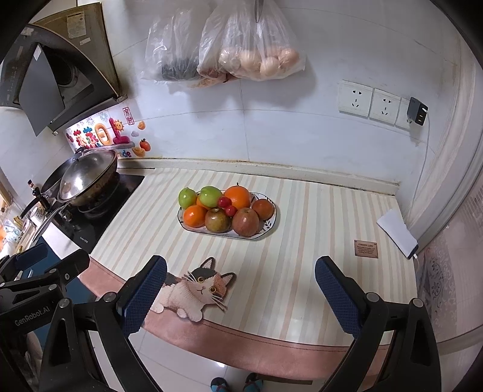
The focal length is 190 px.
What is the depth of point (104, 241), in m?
0.503
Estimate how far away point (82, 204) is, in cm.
51.2
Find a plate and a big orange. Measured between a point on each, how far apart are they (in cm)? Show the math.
Plate: at (269, 223), depth: about 46.8 cm
Big orange: at (240, 197), depth: about 46.7 cm
Offset in the image plane: about 9.7 cm
Depth offset = 46.8 - 46.7 = 0.1 cm
Straight-line distance = sqrt(offset in the image plane^2 + depth offset^2) = sqrt(9.7^2 + 0.1^2) = 9.7 cm
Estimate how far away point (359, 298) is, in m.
0.068
